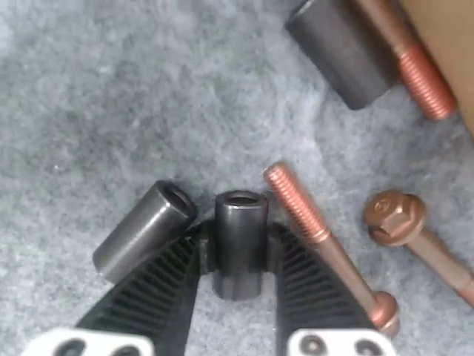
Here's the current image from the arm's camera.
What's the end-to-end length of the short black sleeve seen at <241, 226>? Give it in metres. About 0.038 metres.
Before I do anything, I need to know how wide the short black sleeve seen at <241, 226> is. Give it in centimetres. Best guess: 1.9 centimetres.
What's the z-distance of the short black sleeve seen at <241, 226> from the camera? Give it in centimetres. Around 10.8 centimetres.
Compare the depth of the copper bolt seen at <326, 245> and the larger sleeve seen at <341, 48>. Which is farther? The more distant is the copper bolt.
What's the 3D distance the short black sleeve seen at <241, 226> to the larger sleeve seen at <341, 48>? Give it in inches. roughly 2.4 inches
